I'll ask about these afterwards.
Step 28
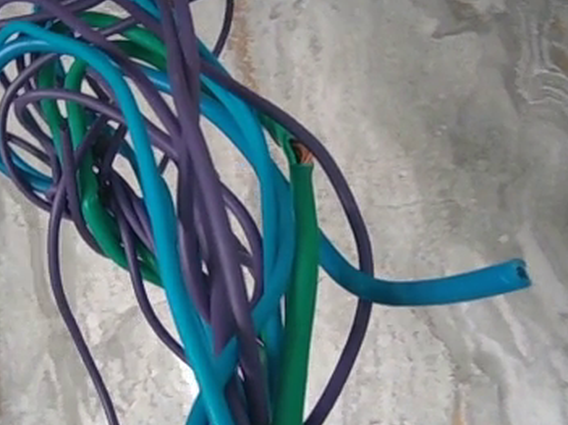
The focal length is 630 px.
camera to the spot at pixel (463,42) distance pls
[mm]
213
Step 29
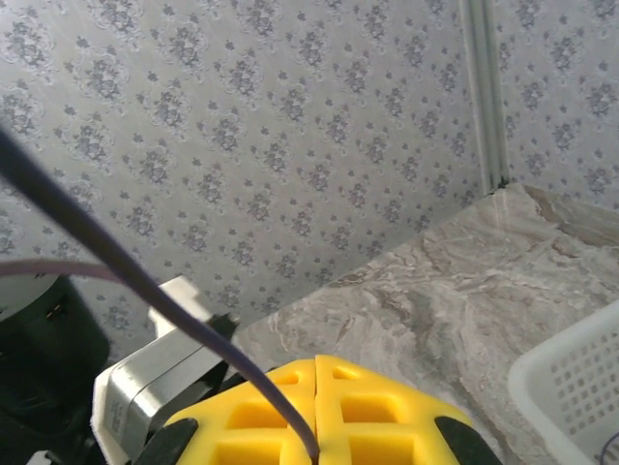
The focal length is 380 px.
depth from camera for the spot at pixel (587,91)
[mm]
542
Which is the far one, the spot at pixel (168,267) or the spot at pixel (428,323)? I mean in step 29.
spot at pixel (168,267)
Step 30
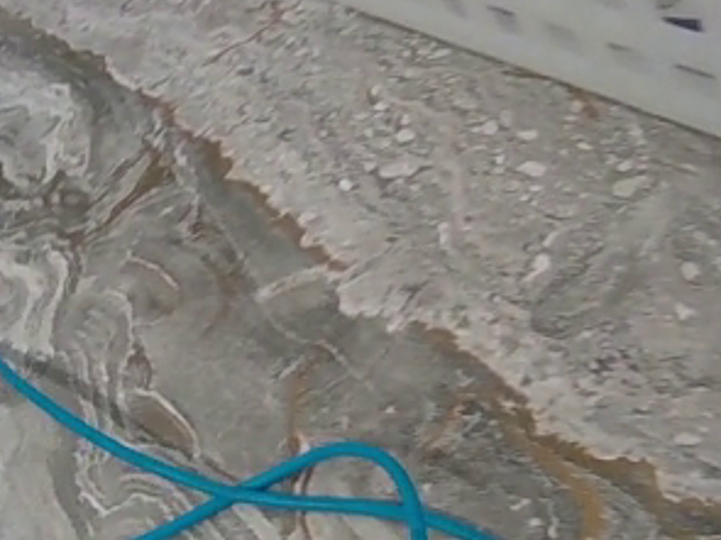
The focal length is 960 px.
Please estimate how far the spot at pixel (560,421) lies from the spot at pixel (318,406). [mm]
35
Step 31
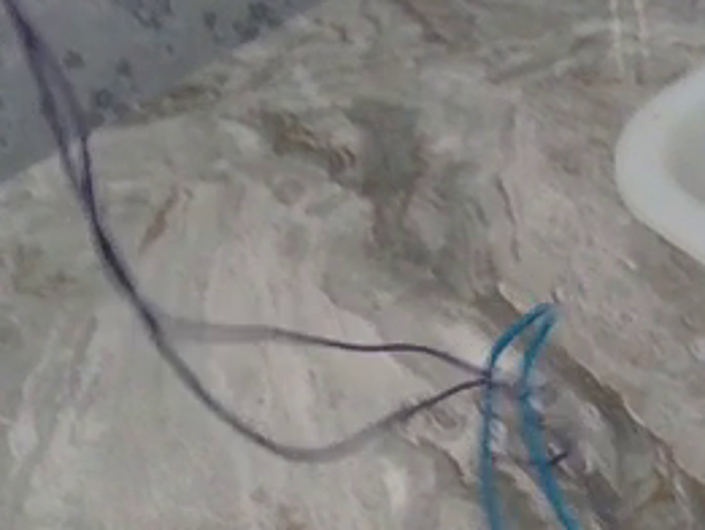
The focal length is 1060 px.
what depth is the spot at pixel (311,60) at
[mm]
582
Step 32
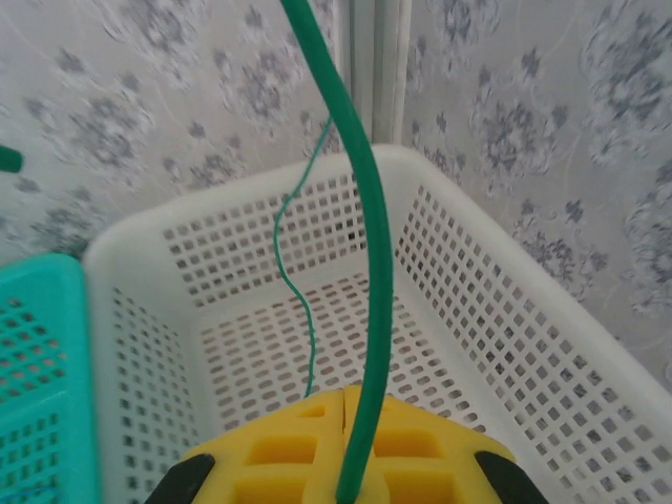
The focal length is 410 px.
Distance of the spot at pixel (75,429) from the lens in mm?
187
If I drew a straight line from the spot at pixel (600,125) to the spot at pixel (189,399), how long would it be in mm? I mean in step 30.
76
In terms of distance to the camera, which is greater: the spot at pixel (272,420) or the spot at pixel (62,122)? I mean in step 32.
spot at pixel (62,122)
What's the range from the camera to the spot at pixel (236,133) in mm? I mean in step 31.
547
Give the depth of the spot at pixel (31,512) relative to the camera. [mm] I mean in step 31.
385
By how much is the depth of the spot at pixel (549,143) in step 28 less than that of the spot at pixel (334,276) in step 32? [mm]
186
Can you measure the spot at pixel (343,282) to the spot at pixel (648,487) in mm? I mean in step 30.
57
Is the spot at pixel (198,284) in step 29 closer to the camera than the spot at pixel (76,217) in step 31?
no
